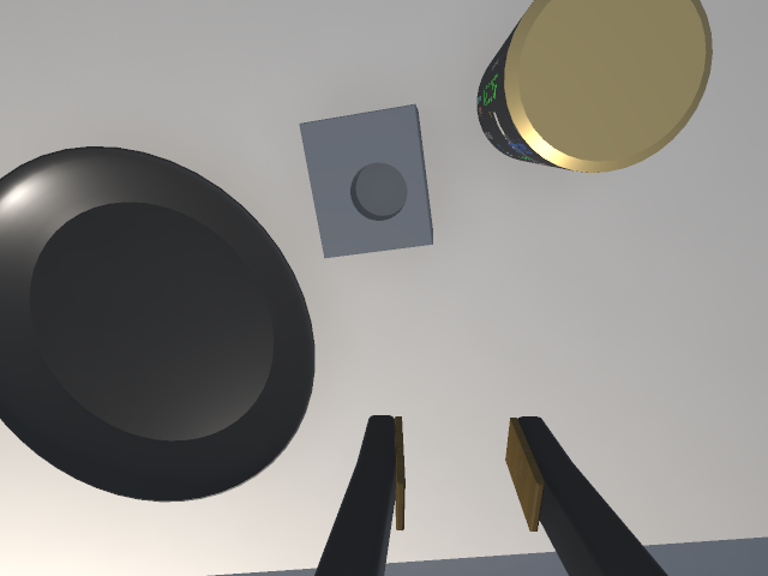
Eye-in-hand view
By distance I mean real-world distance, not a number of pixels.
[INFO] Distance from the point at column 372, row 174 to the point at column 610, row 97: 136 millimeters
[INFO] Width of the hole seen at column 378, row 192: 30 millimeters
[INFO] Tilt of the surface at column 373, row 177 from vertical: 90°
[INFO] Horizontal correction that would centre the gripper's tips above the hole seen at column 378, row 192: 57 millimeters
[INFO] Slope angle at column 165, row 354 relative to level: 0°
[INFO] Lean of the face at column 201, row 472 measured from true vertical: 56°
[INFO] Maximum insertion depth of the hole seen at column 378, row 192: 19 millimeters
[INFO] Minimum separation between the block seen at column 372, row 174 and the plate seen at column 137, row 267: 26 millimeters
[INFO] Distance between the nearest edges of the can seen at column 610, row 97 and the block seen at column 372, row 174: 33 millimeters
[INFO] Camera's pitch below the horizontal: 72°
